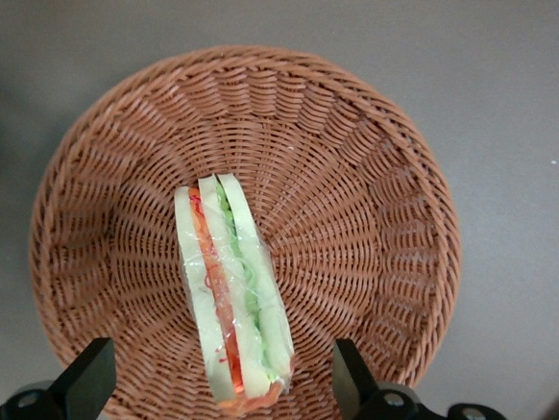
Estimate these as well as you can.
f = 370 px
Estimate the sideways and vertical offset of the round reddish-brown basket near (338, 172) from the gripper's line of sight. -> 3.0 inches to the right, then 2.8 inches up.
What's the along-axis gap between the gripper tips and the round reddish-brown basket? -> 5.1 inches.
Could you estimate how far the sandwich is from the camera? -> 8.2 inches.
